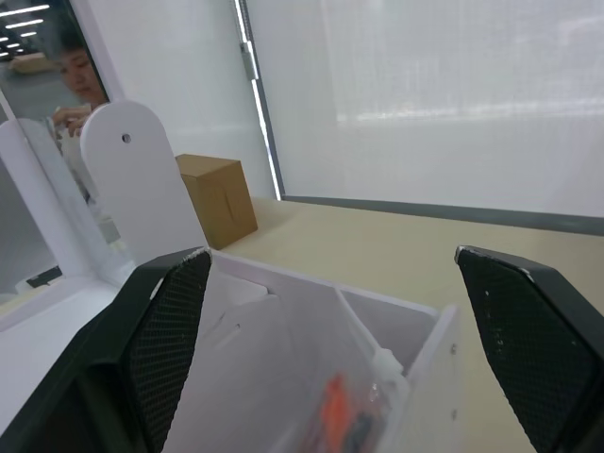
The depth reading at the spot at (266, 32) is 0.801 m.
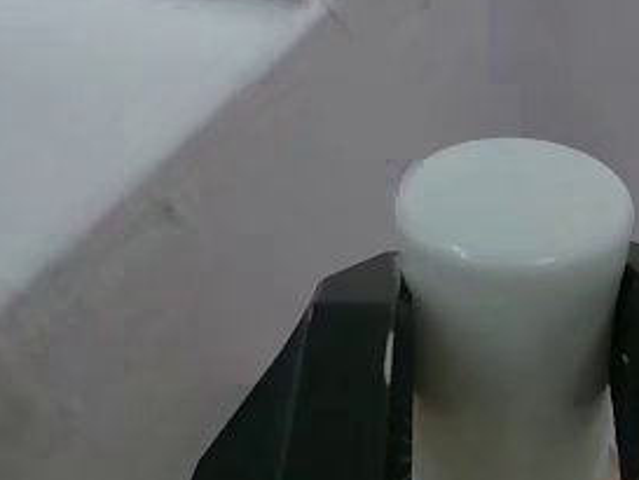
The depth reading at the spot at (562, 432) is 0.093 m.
